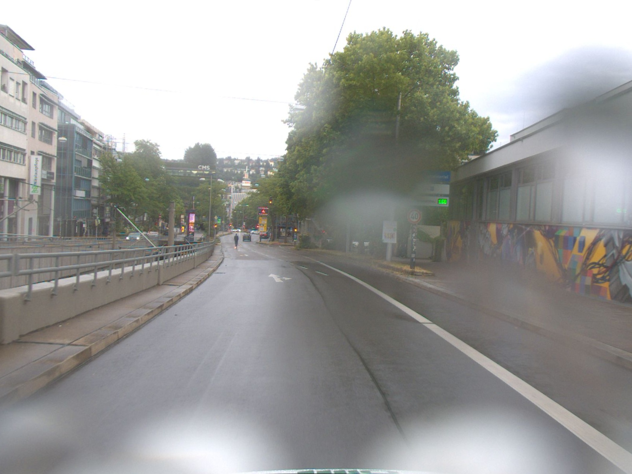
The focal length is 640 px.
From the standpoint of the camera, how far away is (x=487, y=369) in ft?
25.0

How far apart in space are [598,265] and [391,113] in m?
22.5

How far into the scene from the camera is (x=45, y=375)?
6.22 meters

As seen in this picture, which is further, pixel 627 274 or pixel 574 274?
pixel 574 274

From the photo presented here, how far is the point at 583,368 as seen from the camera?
7.91 meters

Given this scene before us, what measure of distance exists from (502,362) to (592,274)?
12.6m

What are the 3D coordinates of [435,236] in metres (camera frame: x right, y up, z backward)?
(10.61, 0.05, -56.48)

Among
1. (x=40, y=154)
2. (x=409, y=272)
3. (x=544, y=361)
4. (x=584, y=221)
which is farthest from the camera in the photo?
(x=40, y=154)

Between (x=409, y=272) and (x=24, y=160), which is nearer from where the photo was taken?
(x=409, y=272)

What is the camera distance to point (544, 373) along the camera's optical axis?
7.41 m

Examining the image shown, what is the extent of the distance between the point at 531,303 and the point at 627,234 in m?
4.01

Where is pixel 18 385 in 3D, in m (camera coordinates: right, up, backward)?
(-2.67, -1.27, -5.74)

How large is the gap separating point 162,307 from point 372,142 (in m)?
22.3

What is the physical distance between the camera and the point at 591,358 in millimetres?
8588

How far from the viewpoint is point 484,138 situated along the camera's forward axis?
1375 inches

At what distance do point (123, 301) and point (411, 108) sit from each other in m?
24.9

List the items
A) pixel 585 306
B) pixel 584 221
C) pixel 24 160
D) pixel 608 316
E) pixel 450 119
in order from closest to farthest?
pixel 608 316
pixel 585 306
pixel 584 221
pixel 450 119
pixel 24 160

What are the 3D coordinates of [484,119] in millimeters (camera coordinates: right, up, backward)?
(9283, 6191, -35110)

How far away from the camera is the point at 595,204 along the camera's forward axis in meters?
19.9

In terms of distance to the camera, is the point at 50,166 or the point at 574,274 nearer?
the point at 574,274

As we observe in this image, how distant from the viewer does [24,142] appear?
64920 millimetres

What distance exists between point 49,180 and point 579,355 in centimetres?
7696

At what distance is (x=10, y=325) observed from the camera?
758cm
